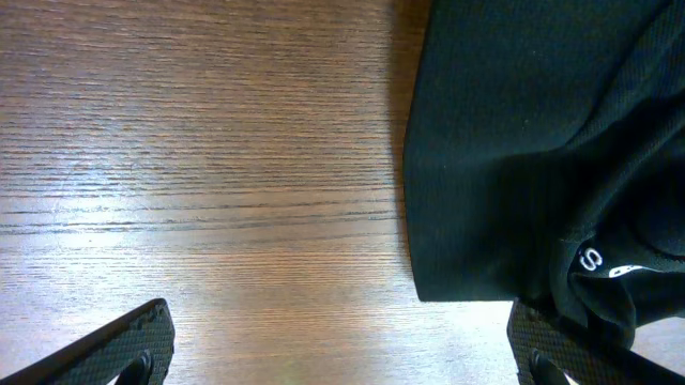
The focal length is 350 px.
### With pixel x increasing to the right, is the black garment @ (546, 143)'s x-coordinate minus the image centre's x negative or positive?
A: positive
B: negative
A

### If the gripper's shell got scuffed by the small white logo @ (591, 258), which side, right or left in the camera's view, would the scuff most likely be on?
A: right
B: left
A

